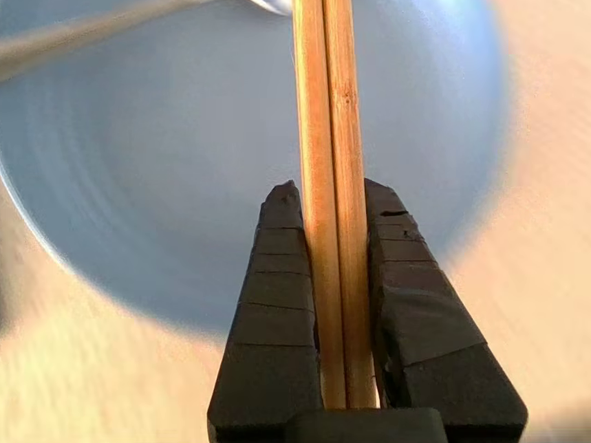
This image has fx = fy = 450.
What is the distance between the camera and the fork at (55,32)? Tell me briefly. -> The depth at the fork at (55,32) is 0.166m.
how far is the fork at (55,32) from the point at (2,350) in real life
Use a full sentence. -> The estimated distance from the fork at (55,32) to the point at (2,350) is 0.128m.
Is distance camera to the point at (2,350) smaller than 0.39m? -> yes
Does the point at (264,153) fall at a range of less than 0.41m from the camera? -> yes
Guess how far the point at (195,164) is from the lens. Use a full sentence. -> The picture puts the point at (195,164) at a depth of 0.189m.
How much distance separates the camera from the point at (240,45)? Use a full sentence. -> From where the picture was taken, the point at (240,45) is about 0.193m away.
